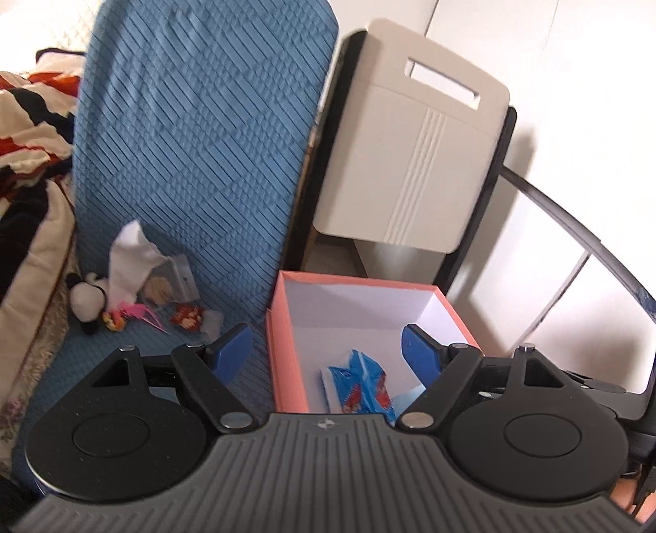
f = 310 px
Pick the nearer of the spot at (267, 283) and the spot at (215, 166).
The spot at (215, 166).
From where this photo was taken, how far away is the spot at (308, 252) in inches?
19.5 inches.
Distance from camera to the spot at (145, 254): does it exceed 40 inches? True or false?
False.
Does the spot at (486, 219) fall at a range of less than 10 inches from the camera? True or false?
False.
